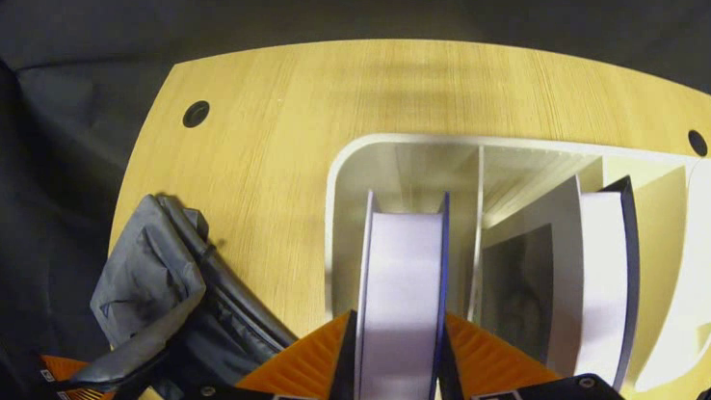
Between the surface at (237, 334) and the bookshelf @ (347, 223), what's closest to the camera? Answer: bookshelf @ (347, 223)
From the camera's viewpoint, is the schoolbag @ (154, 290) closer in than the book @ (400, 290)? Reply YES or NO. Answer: NO
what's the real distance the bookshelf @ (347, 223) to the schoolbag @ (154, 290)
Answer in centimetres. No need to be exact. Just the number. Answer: 29
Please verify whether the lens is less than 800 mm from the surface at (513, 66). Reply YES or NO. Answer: YES
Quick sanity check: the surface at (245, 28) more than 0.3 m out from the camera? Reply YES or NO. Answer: YES
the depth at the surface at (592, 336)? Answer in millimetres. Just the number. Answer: 81
